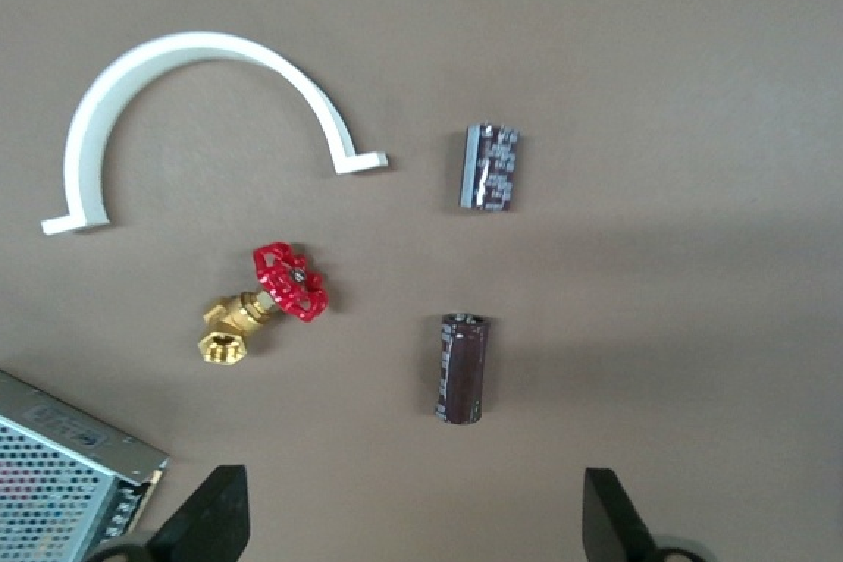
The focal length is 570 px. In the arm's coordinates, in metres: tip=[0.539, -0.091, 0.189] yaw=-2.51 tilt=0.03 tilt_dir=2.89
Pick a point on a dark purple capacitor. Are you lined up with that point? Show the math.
Dark purple capacitor: at (464, 332)
Going straight down, the gripper lands at: (429, 347)
Offset right in the picture ≈ 0.021 m
Offset up in the picture ≈ 0.015 m
Picture right, in the arm's axes = (cos(yaw), sin(yaw)) = (cos(-2.51), sin(-2.51)) = (-0.807, -0.590)
Picture up, in the arm's axes = (-sin(yaw), cos(yaw)) = (0.590, -0.807)
Move = offset right × picture right + offset up × picture up = 0.021 × (-0.807, -0.590) + 0.015 × (0.590, -0.807) = (-0.008, -0.024) m
Target = tip + move = (0.539, -0.091) + (-0.008, -0.024) = (0.531, -0.115) m
Distance to move = √((-0.008)² + (-0.024)²) = 0.025 m
Lined up (within 0.02 m)? 0.025 ≥ 0.02, so no
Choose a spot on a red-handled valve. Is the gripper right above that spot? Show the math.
Red-handled valve: at (294, 288)
Going straight down, the gripper lands at: (429, 347)
Offset right in the picture ≈ -0.073 m
Offset up in the picture ≈ 0.044 m
Picture right, in the arm's axes = (cos(yaw), sin(yaw)) = (cos(-2.51), sin(-2.51)) = (-0.807, -0.590)
Picture up, in the arm's axes = (-sin(yaw), cos(yaw)) = (0.590, -0.807)
Move = offset right × picture right + offset up × picture up = -0.073 × (-0.807, -0.590) + 0.044 × (0.590, -0.807) = (0.085, 0.008) m
Target = tip + move = (0.539, -0.091) + (0.085, 0.008) = (0.624, -0.083) m
Distance to move = √(0.085² + 0.008²) = 0.085 m
Lined up (within 0.02 m)? 0.085 ≥ 0.02, so no
